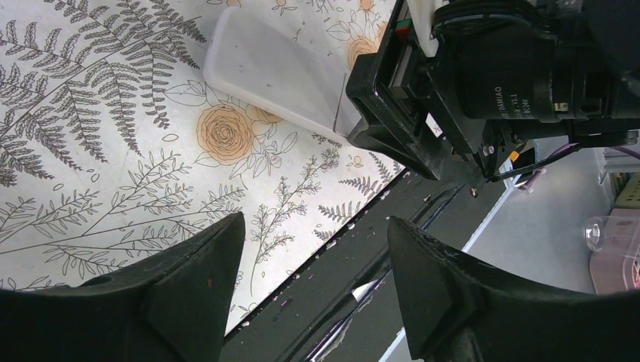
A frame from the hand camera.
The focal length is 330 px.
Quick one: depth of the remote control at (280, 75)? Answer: It's 8.8 in away.
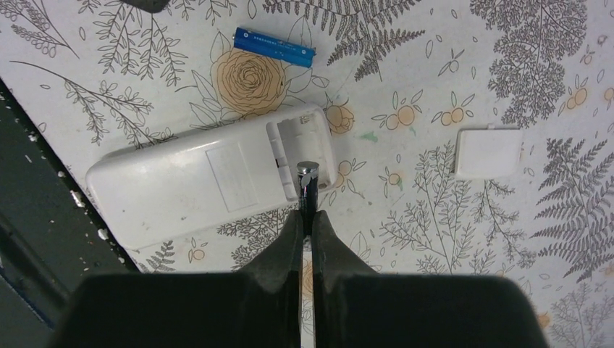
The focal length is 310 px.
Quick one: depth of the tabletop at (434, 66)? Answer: It's 7.6 in away.
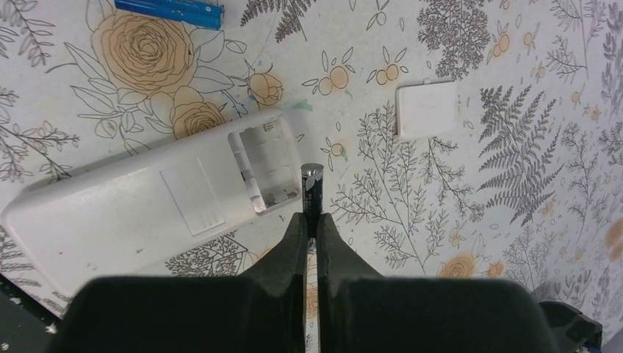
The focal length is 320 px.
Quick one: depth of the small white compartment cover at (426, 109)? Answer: It's 8.2 in away.
